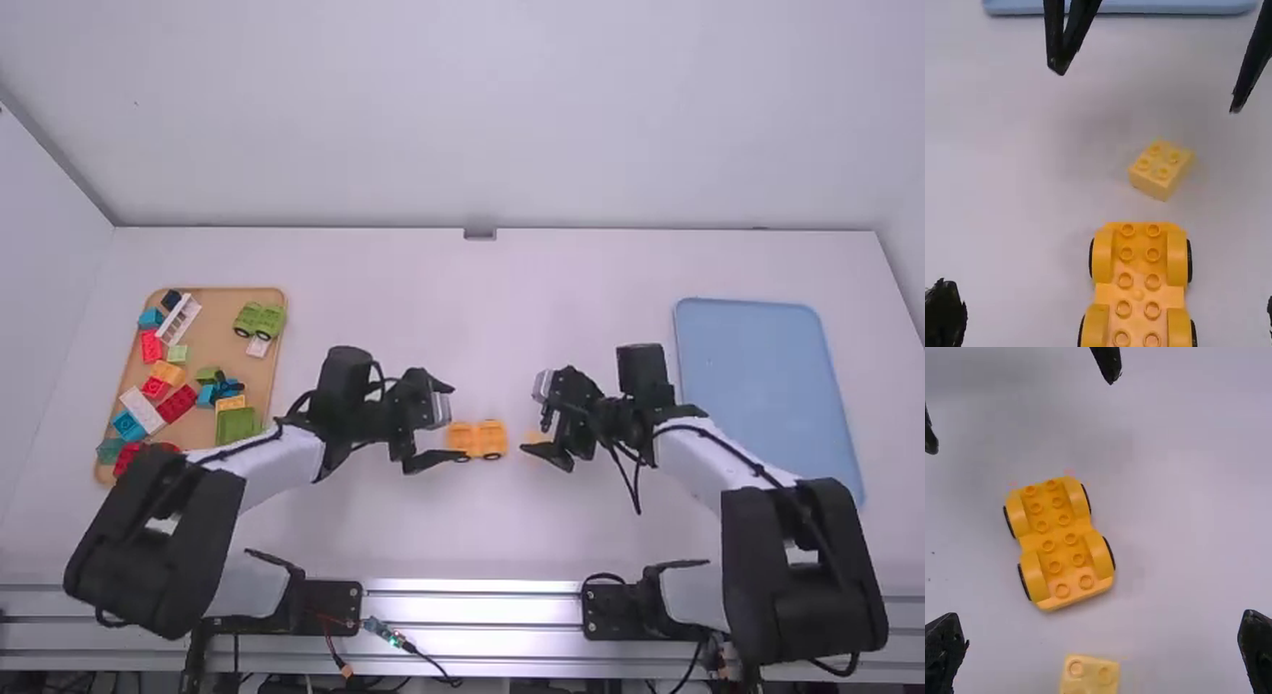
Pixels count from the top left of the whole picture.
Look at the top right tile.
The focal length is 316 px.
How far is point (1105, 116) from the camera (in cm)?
29.7
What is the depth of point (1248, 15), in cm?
37.7
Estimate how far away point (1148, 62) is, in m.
0.341
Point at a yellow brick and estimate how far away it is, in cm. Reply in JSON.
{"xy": [1160, 169], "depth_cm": 22.6}
